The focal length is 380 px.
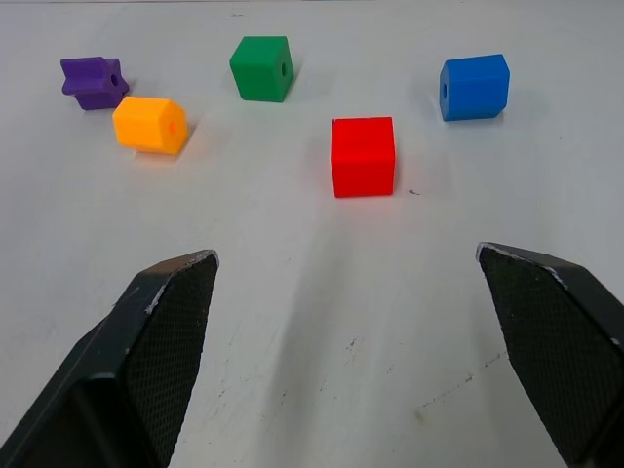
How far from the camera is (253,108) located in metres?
0.236

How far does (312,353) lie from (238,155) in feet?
0.389

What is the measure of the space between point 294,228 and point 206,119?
0.342ft

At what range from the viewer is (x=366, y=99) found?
0.743ft

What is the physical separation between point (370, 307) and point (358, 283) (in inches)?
0.47

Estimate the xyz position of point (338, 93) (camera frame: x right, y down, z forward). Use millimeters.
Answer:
(17, -84, 233)

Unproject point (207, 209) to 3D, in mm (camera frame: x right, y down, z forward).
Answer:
(-53, -11, 194)

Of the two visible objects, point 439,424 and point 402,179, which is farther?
point 402,179

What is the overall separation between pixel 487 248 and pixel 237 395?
0.103m

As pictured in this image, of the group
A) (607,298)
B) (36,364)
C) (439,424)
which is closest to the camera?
(607,298)

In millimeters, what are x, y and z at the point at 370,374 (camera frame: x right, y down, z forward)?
(22, 53, 140)

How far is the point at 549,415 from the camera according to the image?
74 mm

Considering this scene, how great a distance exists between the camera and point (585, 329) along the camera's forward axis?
6.3cm

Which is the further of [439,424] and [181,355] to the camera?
[439,424]

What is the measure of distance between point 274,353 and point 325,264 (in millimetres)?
43

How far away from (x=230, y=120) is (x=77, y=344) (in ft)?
0.626

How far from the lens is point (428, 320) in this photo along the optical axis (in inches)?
5.86

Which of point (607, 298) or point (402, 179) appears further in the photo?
point (402, 179)

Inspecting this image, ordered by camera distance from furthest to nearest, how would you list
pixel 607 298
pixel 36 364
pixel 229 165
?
pixel 229 165, pixel 36 364, pixel 607 298

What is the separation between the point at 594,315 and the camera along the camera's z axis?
0.063 m

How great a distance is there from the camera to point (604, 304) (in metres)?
0.065

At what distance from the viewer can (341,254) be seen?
0.558 ft

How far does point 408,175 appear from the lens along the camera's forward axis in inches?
7.54
